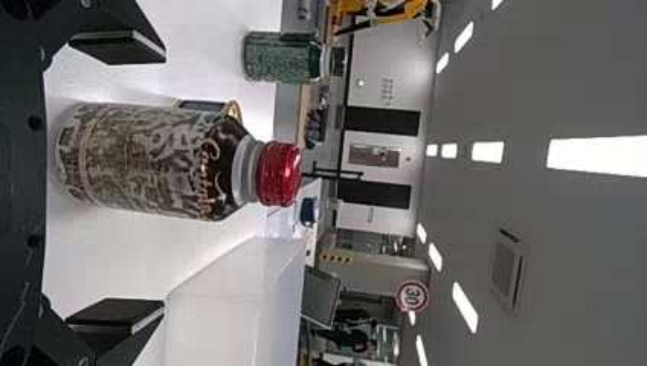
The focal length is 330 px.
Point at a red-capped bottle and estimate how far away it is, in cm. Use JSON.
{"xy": [151, 162], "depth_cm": 16.9}
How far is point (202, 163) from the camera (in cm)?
16.4
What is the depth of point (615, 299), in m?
2.218
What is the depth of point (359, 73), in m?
9.660
